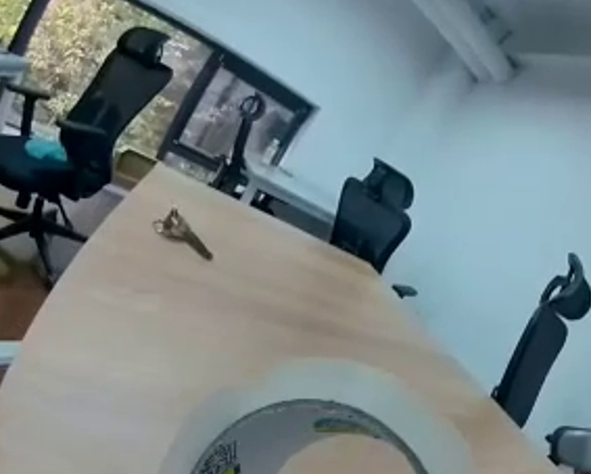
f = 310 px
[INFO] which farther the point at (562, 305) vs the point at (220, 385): The point at (562, 305)
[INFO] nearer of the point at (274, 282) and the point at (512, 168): The point at (274, 282)
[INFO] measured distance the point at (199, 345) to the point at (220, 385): 0.060 m
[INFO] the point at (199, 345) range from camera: 0.361 m
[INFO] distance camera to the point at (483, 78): 2.298 m
